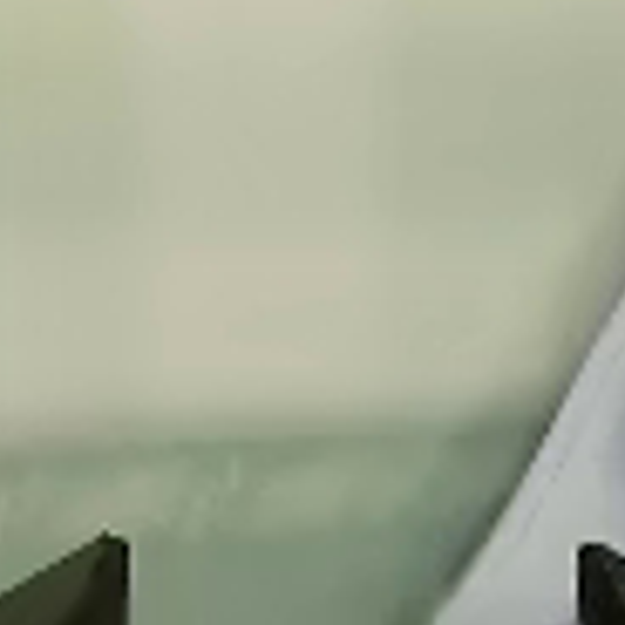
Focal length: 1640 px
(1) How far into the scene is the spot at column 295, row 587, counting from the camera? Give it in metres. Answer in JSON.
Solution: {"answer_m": 0.314}
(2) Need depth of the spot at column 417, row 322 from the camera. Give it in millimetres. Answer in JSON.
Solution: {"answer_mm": 289}
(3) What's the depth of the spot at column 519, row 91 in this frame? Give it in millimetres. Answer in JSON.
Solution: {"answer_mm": 272}
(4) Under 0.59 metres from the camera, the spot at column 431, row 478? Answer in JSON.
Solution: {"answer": true}
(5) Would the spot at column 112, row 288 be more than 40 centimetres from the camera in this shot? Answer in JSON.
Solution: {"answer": false}
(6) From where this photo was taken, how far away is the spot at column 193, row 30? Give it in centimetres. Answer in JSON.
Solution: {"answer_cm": 25.5}
